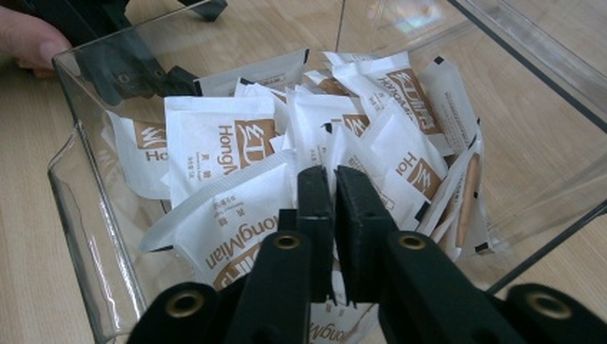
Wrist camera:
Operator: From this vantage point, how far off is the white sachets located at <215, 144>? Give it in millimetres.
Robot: 136 millimetres, roughly.
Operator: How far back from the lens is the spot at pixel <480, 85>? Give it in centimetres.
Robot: About 24.2 centimetres.
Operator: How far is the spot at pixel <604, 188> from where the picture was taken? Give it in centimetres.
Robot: 20.6 centimetres or so.
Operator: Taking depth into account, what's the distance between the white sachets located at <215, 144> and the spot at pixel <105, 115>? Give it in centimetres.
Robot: Estimated: 5.2 centimetres.
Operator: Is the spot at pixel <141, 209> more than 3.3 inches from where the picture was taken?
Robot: Yes.
